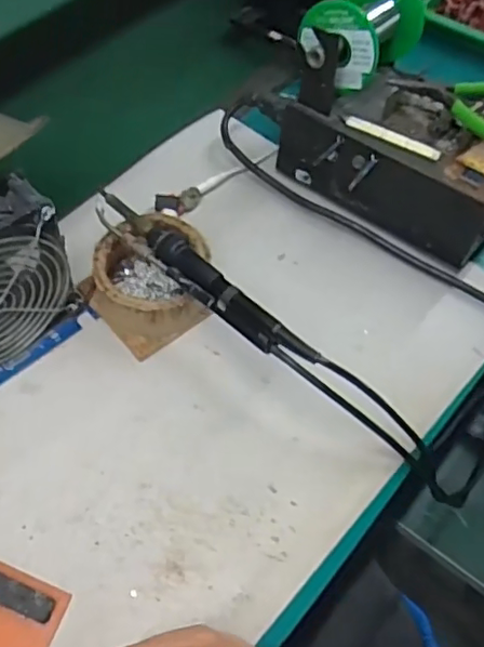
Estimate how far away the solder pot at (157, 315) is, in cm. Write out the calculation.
Opposite edges: (97, 315), (205, 239)
Real size across the line of sight: about 9.9 cm
Apparent size = sqrt((205 - 97)^2 + (315 - 239)^2) = 132 px
Focal length: about 620 px
Distance = focal length * real size / apparent size = 620 * 9.9 / 132 = 46.5 cm
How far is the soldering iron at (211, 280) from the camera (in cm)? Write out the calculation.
Opposite edges: (99, 193), (328, 362)
Real size across the line of sight: about 19.6 cm
Apparent size = sqrt((328 - 99)^2 + (362 - 193)^2) = 285 px
Distance = focal length * real size / apparent size = 620 * 19.6 / 285 = 42.6 cm
